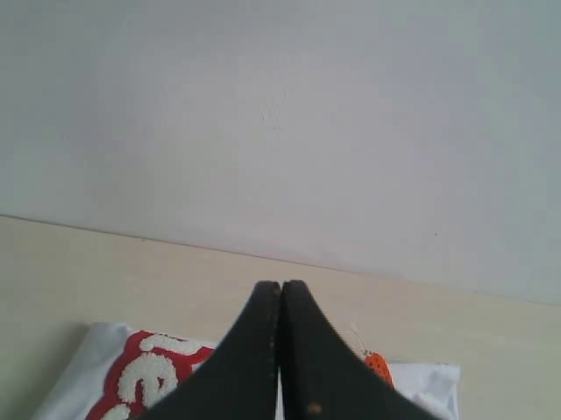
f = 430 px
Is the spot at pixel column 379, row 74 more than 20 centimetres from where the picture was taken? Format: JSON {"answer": true}
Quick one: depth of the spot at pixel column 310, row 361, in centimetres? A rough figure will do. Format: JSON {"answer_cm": 8}
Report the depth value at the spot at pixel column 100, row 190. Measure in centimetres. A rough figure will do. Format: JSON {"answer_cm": 43}
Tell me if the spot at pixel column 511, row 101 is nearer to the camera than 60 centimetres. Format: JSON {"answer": true}
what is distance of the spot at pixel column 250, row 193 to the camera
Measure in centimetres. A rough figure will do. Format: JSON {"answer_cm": 41}
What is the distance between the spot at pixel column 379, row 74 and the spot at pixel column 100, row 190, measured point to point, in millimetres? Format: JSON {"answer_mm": 288}
